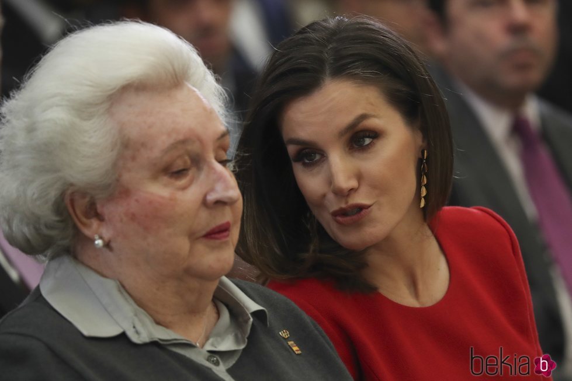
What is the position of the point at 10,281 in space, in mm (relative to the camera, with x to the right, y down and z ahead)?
(-704, 233, 4742)

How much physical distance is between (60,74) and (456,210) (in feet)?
6.17

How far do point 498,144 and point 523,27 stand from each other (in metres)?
0.52

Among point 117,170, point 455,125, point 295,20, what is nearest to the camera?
point 117,170

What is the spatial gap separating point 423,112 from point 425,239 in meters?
0.42

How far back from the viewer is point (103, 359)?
3.46 metres

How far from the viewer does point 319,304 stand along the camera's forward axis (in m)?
4.56

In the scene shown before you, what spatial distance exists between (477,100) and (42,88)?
4630mm

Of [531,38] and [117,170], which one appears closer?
[117,170]

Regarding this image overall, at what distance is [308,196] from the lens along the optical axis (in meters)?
4.53

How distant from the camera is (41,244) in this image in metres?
3.77

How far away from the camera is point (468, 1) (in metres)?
8.11

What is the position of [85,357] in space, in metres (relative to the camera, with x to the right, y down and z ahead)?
(-0.37, 0.31, 3.44)

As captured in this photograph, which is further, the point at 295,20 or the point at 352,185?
the point at 295,20

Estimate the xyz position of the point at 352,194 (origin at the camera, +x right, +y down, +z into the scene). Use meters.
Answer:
(0.16, 0.01, 4.39)

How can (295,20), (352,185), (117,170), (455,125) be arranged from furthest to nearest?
(295,20)
(455,125)
(352,185)
(117,170)

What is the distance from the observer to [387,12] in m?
10.7

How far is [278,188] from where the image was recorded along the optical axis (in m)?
4.85

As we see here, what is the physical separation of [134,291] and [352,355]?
96cm

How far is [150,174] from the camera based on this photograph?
11.9ft

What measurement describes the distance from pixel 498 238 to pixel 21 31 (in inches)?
177

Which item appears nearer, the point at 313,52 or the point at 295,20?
the point at 313,52

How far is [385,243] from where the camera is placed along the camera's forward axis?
4770mm
